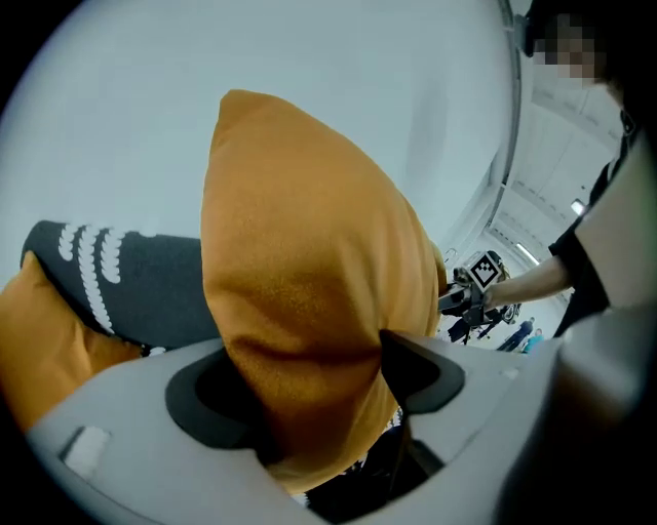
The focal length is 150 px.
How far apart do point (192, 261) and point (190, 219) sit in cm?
9.8

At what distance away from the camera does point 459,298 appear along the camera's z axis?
310mm

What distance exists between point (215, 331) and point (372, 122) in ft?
2.022

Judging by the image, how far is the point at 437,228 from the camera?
1.045 m

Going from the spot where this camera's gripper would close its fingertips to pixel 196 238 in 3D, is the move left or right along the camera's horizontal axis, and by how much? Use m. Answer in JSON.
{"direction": "left", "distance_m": 0.320}

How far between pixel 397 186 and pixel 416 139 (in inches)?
7.43

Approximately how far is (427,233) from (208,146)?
47.82 inches

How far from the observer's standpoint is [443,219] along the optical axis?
3.342 feet

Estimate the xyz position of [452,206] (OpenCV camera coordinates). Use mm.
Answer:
(941, -419, 956)

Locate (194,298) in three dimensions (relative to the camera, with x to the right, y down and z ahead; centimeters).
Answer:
(-25.5, 7.1, 23.9)

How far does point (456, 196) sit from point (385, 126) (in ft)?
3.070

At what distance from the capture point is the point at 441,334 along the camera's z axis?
749 mm

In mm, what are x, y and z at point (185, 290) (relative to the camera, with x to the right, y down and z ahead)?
(-276, 56, 236)

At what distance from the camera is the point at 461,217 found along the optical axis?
6.149 feet

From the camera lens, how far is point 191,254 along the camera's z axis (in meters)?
0.272

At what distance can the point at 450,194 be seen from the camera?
0.815m

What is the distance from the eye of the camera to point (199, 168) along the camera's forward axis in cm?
22.8

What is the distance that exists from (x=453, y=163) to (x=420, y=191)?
0.319 metres

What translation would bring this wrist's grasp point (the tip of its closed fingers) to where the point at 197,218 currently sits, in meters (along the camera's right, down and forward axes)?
(-0.302, -0.150, 0.174)

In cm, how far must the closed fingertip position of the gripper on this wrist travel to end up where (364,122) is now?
48.4

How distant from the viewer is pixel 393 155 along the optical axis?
1.434ft
